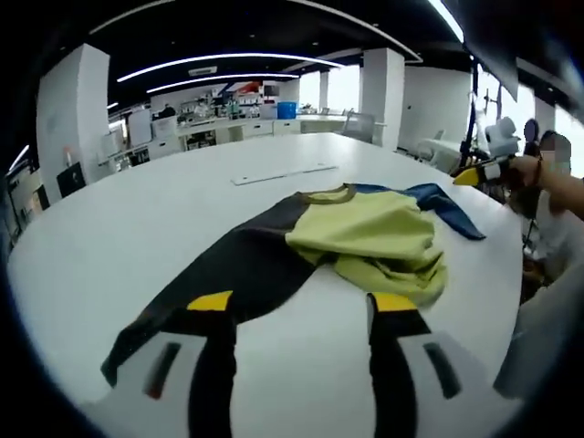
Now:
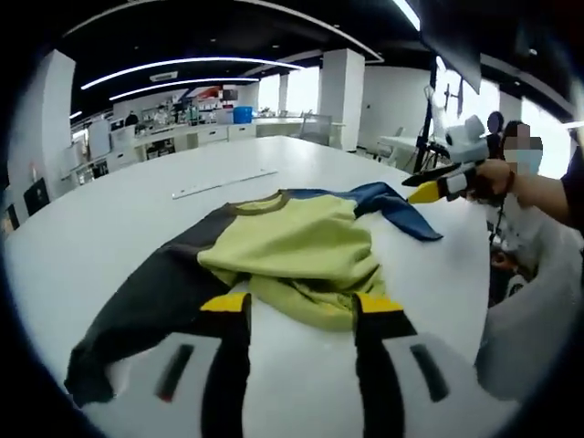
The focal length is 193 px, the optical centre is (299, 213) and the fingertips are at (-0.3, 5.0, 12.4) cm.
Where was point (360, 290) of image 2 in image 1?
[426, 273]
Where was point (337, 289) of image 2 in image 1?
[411, 270]
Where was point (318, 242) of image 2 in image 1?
[393, 229]
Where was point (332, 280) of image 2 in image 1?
[408, 260]
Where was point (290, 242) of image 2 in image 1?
[368, 228]
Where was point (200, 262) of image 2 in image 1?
[288, 242]
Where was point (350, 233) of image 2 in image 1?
[420, 223]
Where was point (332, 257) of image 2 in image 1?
[407, 242]
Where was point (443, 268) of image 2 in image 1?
[486, 264]
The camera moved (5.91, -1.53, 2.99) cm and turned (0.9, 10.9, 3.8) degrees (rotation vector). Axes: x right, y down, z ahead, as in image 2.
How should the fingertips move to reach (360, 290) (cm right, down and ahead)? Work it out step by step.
In image 1: (426, 273)
Lens distortion: too large to triangulate
Estimated depth ≈ 18.6 cm
Right of the camera ≈ 6.5 cm
Down from the camera ≈ 8.1 cm
Offset = (right, down, depth) − fingertips = (6.5, 8.1, 18.6) − (-0.3, 5.0, 12.4) = (6.8, 3.1, 6.2) cm
Is that point where the fingertips would close? no
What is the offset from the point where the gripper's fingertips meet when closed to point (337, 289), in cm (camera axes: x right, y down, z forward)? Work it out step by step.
In image 1: (411, 270)
Lens distortion: too large to triangulate
Estimated depth ≈ 18.5 cm
Right of the camera ≈ 3.8 cm
Down from the camera ≈ 7.8 cm
Offset = (right, down, depth) − fingertips = (3.8, 7.8, 18.5) − (-0.3, 5.0, 12.4) = (4.1, 2.8, 6.1) cm
Is that point where the fingertips would close? no
